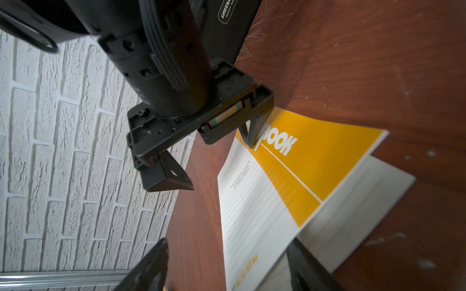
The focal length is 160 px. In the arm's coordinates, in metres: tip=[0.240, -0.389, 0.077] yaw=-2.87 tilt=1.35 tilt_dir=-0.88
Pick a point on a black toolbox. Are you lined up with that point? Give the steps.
Black toolbox: at (227, 24)
Where the gripper would land if lowered straight down: (304, 249)
Offset right in the picture ≈ -0.009 m
Offset up in the picture ≈ 0.339 m
Picture right, in the arm's axes = (cos(yaw), sin(yaw)) = (cos(-2.87), sin(-2.87)) = (-0.963, -0.268)
Picture up, in the arm's axes = (-sin(yaw), cos(yaw)) = (0.268, -0.963)
Move = offset right × picture right + offset up × picture up = -0.009 × (-0.963, -0.268) + 0.339 × (0.268, -0.963) = (0.100, -0.324) m
New position = tip + move = (0.240, -0.389) + (0.100, -0.324) = (0.340, -0.713) m
Length of the move = √(0.100² + (-0.324)²) = 0.339 m
Lined up (within 0.02 m)? 0.339 ≥ 0.02, so no
